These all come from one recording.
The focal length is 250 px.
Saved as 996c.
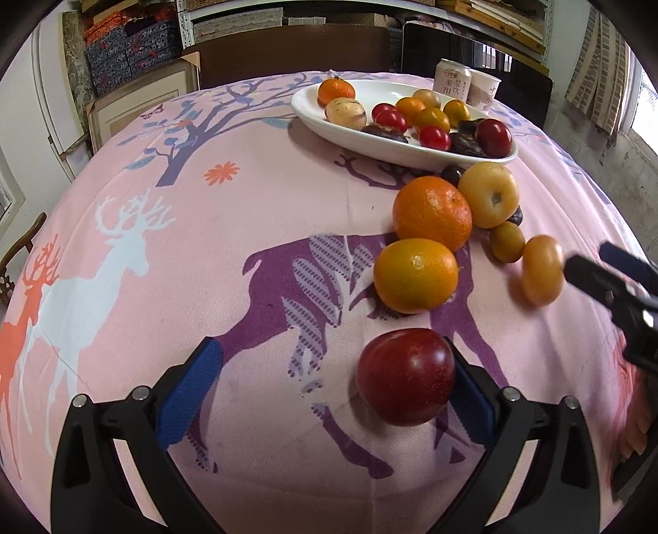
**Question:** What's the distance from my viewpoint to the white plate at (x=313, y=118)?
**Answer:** Somewhere near 181 mm.

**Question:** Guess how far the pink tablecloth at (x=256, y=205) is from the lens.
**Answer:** Its depth is about 171 mm.

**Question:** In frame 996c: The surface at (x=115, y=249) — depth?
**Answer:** 146 mm or so.

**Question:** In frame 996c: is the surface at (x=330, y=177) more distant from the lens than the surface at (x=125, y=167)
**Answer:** No

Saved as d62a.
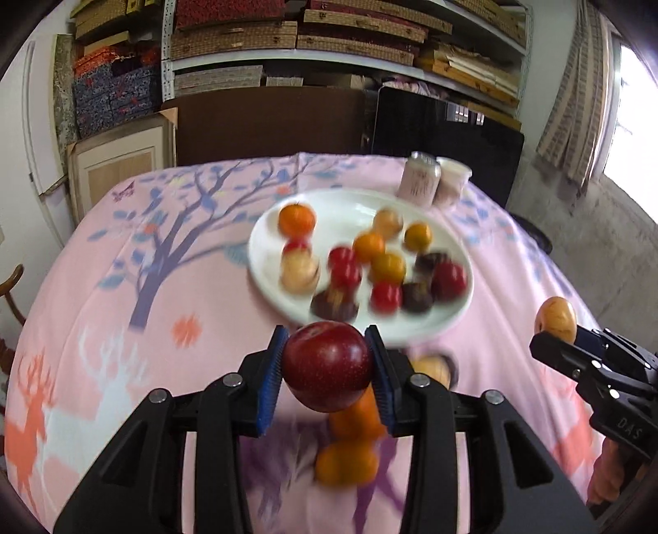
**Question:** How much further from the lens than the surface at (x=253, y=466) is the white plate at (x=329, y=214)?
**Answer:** 217 mm more distance.

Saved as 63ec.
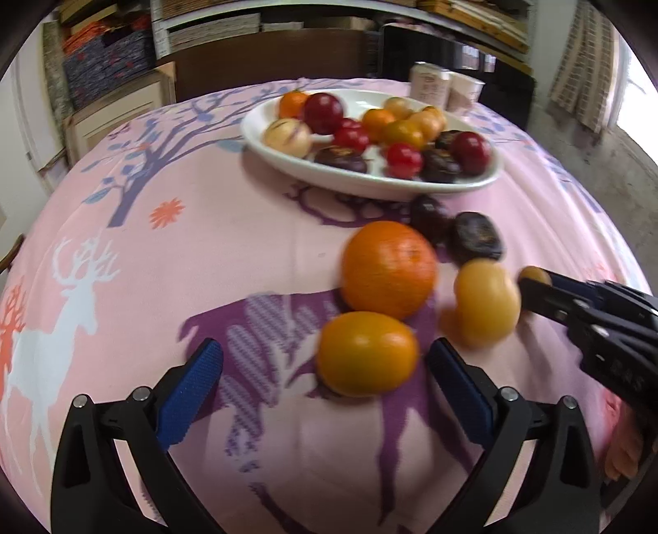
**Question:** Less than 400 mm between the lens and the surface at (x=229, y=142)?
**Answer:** Yes

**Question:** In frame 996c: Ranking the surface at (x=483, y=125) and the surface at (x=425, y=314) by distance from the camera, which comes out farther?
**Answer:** It would be the surface at (x=483, y=125).

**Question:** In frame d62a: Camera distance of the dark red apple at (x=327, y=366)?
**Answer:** Depth: 90 mm.

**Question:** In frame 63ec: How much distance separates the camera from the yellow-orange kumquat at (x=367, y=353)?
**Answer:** The camera is 87 mm from the yellow-orange kumquat at (x=367, y=353).

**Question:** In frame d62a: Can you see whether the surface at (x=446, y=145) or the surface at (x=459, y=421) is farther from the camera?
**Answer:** the surface at (x=446, y=145)

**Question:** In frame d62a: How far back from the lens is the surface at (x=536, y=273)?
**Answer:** 311 mm.

